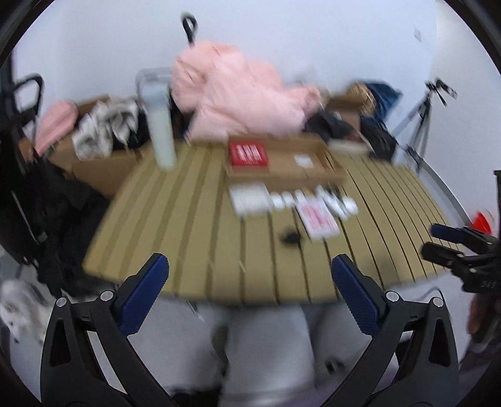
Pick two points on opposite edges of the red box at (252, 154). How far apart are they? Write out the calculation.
Physical size: about 10.8 cm
Edges: (229, 154), (266, 154)
Apparent size = 266 - 229 = 37 px
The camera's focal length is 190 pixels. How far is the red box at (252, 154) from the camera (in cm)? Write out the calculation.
Depth = focal length * physical size / apparent size = 190 * 10.8 / 37 = 55.5 cm
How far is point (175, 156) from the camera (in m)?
0.539
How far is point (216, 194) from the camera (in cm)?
47.3
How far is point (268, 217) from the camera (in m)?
0.428
